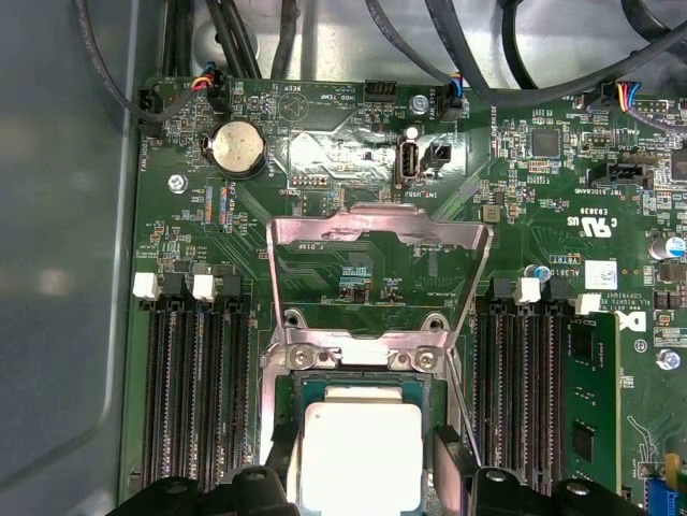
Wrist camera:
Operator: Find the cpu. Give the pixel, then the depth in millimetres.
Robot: (360, 453), 149 millimetres
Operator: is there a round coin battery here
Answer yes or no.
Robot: Yes.
